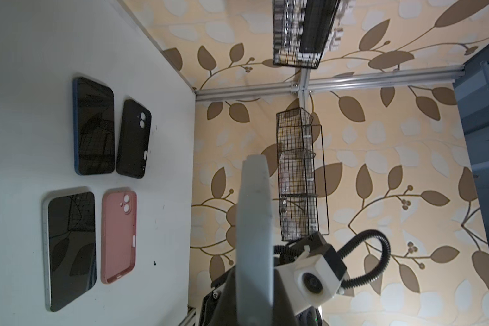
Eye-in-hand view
<question>how wide the phone at x=93, y=95 is, in centimetres? Just the number.</question>
<answer>6.5</answer>
<question>What's nearer the camera in this picture, the black case at x=133, y=141 or the phone at x=93, y=95?</question>
<answer>phone</answer>
<question>distance from camera to the pink case at x=119, y=222, in centimetres? Just the number.</question>
<answer>40.5</answer>
